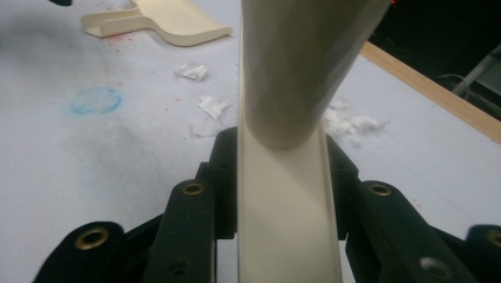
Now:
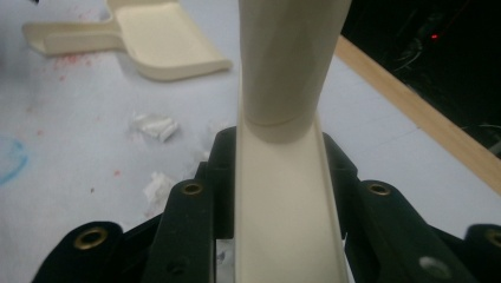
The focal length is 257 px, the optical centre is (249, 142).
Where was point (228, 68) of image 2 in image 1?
[229, 34]
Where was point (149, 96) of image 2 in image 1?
[180, 56]
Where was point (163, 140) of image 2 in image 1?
[200, 80]
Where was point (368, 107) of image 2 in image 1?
hidden
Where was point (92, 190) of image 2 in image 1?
[167, 109]
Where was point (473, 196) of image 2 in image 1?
[406, 96]
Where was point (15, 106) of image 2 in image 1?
[97, 70]
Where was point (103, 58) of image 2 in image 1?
[139, 35]
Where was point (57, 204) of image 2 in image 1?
[149, 117]
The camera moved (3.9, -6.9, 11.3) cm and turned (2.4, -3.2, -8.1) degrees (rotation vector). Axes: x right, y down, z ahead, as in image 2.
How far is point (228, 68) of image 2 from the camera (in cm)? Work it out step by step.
Match in image 1: (229, 34)
Lens distortion: small
With the camera's turn undone = (229, 34) rotated by (-2.4, 3.2, 8.1) degrees = (258, 46)
Shift in x = 258 − 228 = 30 px
Pixels from centre = 258 − 249 = 9 px
Depth = (focal length × move right − pixels from centre × move ahead) ÷ shift = (257 × 3.9 − 9 × 11.3) ÷ 30 = (1002.3 − 101.7) ÷ 30 = 900.6 ÷ 30 = 30.0 cm
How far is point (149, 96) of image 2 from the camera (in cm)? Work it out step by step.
Match in image 1: (180, 56)
Lens distortion: small
With the camera's turn undone = (180, 56) rotated by (-2.4, 3.2, 8.1) degrees = (208, 61)
Shift in x = 208 − 149 = 59 px
Pixels from centre = 208 − 249 = -41 px
Depth = (focal length × move right − pixels from centre × move ahead) ÷ shift = (257 × 3.9 − (-41) × 11.3) ÷ 59 = (1002.3 − (-463.3)) ÷ 59 = 1465.6 ÷ 59 = 24.8 cm
